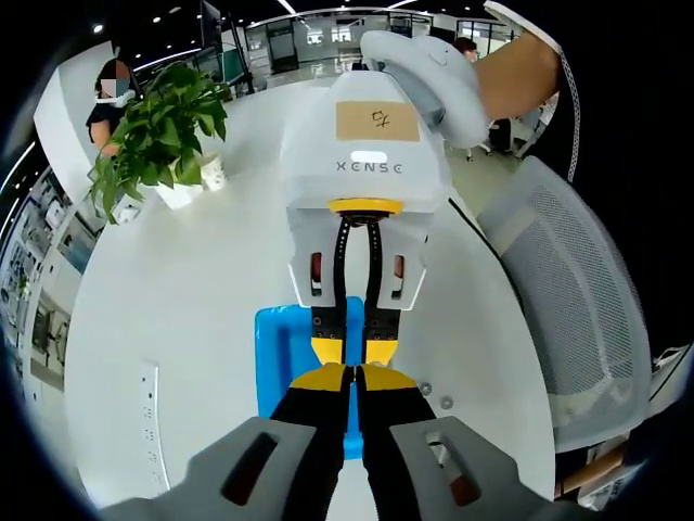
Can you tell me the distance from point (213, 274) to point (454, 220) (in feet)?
1.377

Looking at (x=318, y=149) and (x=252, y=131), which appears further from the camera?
(x=252, y=131)

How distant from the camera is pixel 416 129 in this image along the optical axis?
6.1 centimetres

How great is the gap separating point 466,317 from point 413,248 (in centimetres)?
19.6

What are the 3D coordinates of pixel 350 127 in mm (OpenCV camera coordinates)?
(0, -40, 60)

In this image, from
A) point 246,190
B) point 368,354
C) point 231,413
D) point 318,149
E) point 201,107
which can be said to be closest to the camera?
point 318,149

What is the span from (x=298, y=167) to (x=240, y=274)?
0.311 metres

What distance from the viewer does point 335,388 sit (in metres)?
0.085

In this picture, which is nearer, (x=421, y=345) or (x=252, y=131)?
(x=421, y=345)

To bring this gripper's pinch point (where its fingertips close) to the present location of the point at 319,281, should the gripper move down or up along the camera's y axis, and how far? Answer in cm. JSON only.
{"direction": "up", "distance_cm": 4.6}

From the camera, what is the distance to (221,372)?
0.792 feet

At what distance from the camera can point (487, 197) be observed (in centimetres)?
140.5

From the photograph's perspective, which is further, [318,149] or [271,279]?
[271,279]

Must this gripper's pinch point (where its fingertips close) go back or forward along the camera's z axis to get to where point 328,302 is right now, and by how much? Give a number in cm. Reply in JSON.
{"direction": "forward", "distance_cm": 2.4}

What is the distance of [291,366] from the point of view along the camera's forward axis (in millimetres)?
247

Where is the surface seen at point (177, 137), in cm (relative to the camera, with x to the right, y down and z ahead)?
(-28.5, -20.2, 25.0)

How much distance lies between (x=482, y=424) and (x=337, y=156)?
0.994 ft

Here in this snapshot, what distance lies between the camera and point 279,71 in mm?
3650

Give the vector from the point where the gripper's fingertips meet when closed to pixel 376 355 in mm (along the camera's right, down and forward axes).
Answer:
(13, 4, 26)

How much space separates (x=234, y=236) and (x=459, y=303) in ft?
1.251

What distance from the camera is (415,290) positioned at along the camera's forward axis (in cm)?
13.8

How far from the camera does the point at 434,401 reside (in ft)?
0.706

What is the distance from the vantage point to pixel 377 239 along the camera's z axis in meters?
0.132

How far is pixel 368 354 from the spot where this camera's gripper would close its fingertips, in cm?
2.8

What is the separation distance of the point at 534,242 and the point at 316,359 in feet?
1.213

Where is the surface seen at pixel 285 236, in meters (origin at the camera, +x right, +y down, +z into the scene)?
(-0.109, -0.042, 0.365)

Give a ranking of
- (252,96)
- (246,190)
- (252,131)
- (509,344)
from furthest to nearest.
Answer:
(252,96) → (252,131) → (246,190) → (509,344)
